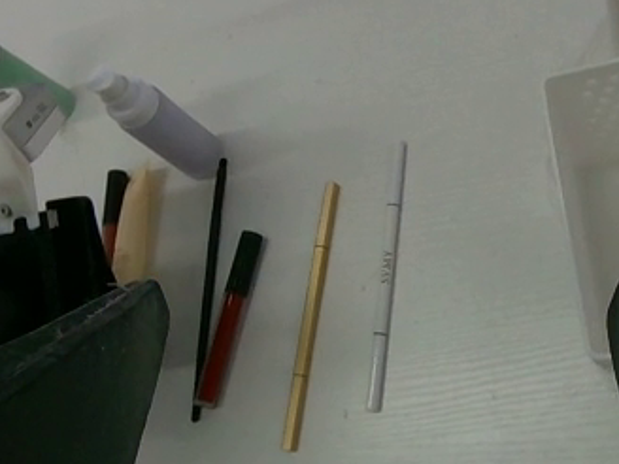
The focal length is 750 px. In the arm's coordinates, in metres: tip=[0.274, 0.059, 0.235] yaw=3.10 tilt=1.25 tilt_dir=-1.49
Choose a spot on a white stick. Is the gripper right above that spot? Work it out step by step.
White stick: at (399, 153)
Spot straight below the gripper: (558, 408)
Gap right in the image ≈ -0.080 m
Gap up in the image ≈ 0.147 m
Image right, in the arm's axes = (cos(yaw), sin(yaw)) = (cos(3.10), sin(3.10)) = (-0.999, 0.042)
Image up, in the arm's axes = (-sin(yaw), cos(yaw)) = (-0.042, -0.999)
Move = gap right × image right + gap up × image up = -0.080 × (-0.999, 0.042) + 0.147 × (-0.042, -0.999) = (0.074, -0.150) m
New position = tip + move = (0.274, 0.059) + (0.074, -0.150) = (0.348, -0.091) m
Length of the move = √(0.074² + (-0.150)²) = 0.167 m
Lined up (within 0.02 m)? 0.167 ≥ 0.02, so no
